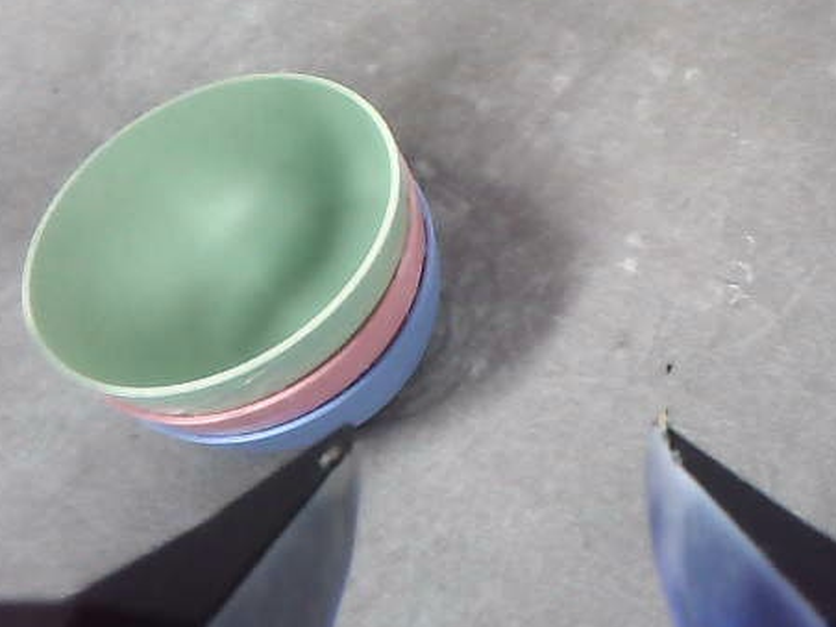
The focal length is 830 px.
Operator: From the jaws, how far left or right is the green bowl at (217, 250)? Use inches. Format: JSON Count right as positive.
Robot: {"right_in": -5.4}
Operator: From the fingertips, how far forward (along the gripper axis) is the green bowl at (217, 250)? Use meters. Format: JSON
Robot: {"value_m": 0.276}
